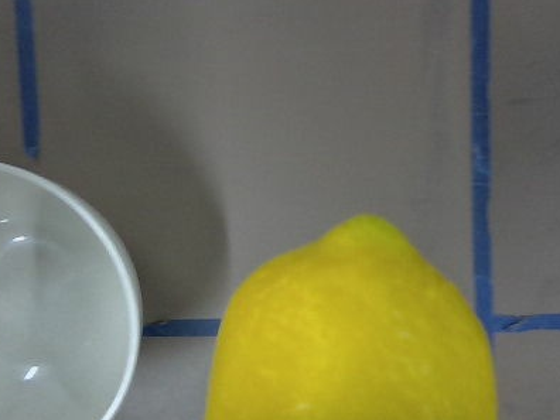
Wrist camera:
Judging by eye, pixel (413, 402) is 12.8cm from the camera.
From the viewpoint of this photo, pixel (484, 352) is 14.3cm away.
Comparing pixel (388, 195) and pixel (399, 386), the smaller distance from the camera belongs to pixel (399, 386).
